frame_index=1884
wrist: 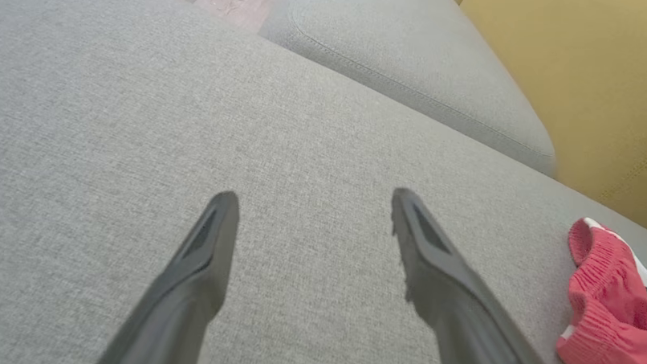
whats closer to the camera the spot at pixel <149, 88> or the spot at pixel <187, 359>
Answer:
the spot at pixel <187, 359>
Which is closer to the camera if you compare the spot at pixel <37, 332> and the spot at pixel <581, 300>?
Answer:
the spot at pixel <37, 332>
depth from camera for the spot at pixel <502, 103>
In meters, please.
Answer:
0.691m
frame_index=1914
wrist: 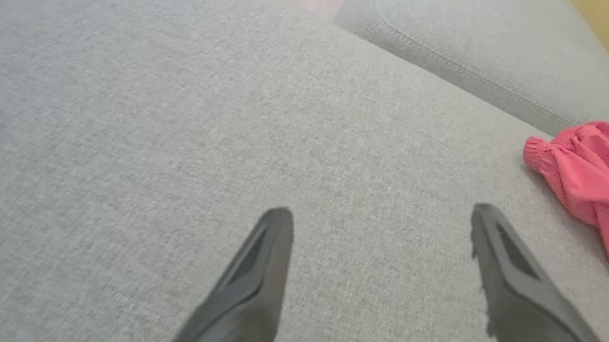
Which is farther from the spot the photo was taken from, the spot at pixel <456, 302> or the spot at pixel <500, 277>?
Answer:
the spot at pixel <456, 302>
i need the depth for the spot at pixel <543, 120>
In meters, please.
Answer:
0.579m
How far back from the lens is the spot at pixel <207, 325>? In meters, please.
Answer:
0.077m
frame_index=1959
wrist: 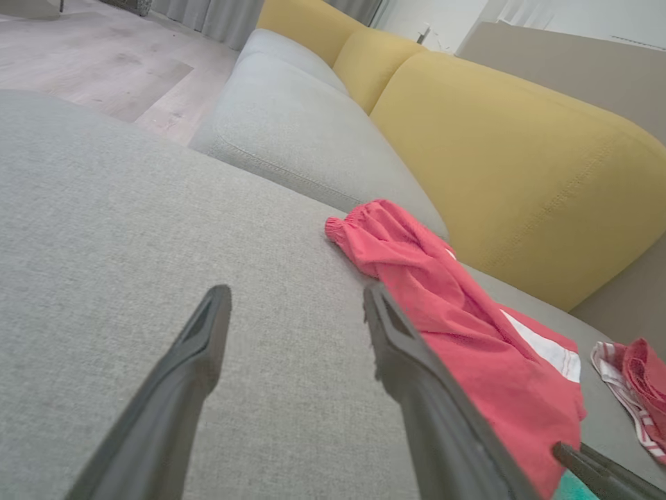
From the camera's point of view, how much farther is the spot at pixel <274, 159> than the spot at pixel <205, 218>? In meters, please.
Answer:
0.306m
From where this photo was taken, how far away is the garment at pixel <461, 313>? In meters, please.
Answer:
0.289m
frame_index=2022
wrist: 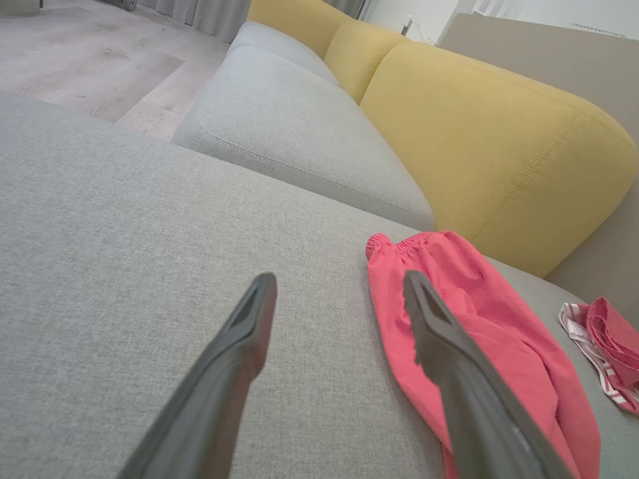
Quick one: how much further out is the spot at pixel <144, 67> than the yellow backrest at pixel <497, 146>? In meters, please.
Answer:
0.989m
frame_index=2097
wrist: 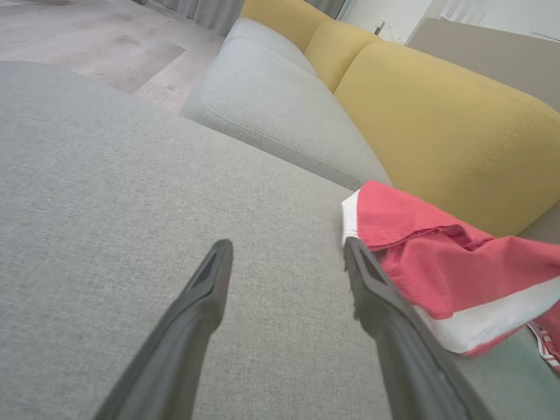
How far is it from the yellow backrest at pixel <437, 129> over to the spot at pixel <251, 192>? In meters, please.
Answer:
0.662m
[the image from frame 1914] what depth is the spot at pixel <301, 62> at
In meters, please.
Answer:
0.336m
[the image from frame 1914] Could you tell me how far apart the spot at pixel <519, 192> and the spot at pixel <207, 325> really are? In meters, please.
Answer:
0.278m
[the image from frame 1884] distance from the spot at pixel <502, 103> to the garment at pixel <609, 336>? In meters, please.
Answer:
0.538m
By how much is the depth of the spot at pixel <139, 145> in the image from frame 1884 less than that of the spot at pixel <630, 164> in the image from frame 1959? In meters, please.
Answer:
0.410m
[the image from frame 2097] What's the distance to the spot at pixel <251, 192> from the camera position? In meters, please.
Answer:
0.318m
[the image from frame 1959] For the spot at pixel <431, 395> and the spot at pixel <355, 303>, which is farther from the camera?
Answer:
the spot at pixel <355, 303>
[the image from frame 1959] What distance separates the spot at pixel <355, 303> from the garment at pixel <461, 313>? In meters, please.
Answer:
0.087m
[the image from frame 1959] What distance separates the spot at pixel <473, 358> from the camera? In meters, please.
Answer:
0.260m
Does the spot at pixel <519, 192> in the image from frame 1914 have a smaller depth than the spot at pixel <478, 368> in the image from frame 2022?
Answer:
no
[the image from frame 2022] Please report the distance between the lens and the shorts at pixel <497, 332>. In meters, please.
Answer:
0.250m
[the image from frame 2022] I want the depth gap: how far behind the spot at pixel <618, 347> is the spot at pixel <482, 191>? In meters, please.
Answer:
0.325m
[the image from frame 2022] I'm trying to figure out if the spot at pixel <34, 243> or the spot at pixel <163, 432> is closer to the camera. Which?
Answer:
the spot at pixel <163, 432>
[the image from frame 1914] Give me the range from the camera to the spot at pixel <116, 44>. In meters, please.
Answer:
0.282m
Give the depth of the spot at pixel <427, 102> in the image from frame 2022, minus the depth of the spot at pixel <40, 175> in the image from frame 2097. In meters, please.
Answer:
0.788m
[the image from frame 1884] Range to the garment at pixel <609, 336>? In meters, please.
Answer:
0.226m
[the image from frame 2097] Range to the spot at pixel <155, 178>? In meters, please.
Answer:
0.265m
